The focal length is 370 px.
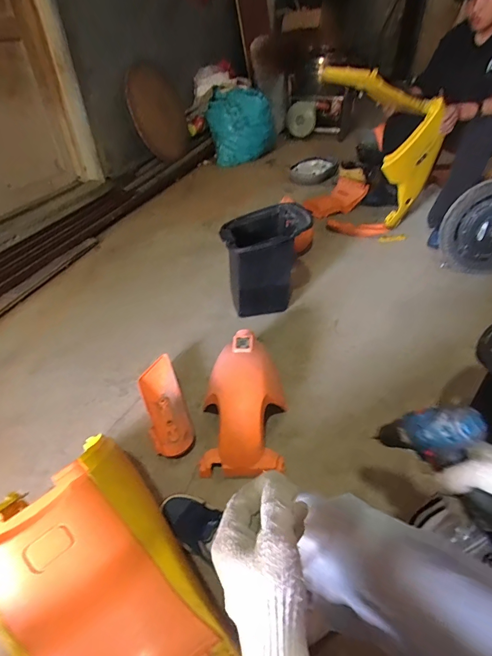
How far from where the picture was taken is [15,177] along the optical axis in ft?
6.305

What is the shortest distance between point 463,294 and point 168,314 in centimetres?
125.0

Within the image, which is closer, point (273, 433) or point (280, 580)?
point (280, 580)

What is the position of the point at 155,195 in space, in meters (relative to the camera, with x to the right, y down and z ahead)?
(-0.563, -0.822, 2.284)

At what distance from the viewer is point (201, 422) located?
1.018 m

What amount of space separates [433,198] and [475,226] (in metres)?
0.987

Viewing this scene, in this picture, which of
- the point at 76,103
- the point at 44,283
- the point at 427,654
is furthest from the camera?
the point at 76,103

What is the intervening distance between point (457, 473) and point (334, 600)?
219 millimetres

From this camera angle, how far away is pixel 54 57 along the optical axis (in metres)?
1.806

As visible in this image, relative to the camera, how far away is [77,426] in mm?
1053

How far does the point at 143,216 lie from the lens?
84.36 inches

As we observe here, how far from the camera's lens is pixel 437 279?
1.606 metres

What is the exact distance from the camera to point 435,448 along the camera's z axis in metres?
0.501

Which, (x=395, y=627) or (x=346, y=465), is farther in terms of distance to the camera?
(x=346, y=465)

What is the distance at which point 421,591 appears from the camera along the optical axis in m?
0.358

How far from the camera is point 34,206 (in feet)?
6.488

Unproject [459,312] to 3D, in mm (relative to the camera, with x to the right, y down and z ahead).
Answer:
(883, -63, 1518)

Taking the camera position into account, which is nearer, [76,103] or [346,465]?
[346,465]

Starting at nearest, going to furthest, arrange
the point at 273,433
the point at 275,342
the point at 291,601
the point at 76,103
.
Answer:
1. the point at 291,601
2. the point at 273,433
3. the point at 275,342
4. the point at 76,103

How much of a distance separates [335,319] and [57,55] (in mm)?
1862

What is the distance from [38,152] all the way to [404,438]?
88.91 inches

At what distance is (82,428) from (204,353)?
423 mm

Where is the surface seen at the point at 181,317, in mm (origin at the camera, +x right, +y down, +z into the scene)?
(-259, -42, 1466)
